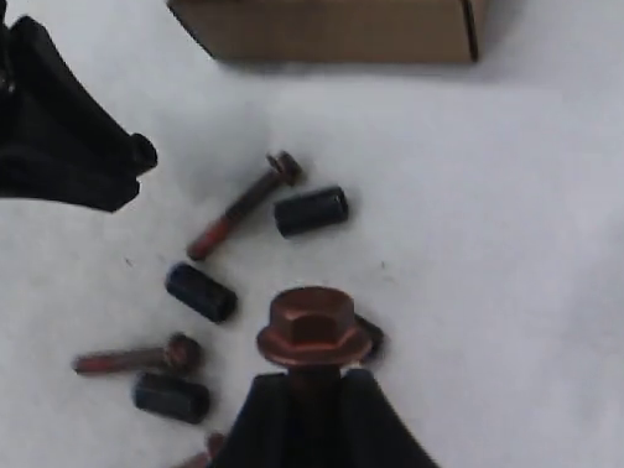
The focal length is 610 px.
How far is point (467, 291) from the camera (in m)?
0.270
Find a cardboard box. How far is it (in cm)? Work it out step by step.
Position in the image: (419, 13)
Edges: (173, 13), (485, 13)
Apparent span = 485 − 173 = 312 px
Physical span ≈ 15.4 cm
Distance from the camera = focal length × physical span / apparent span = 610 × 15.4 / 312 = 30.1 cm
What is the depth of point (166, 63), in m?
0.358
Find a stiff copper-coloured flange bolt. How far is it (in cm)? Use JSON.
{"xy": [178, 358], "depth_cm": 29.6}
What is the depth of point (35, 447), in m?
0.323
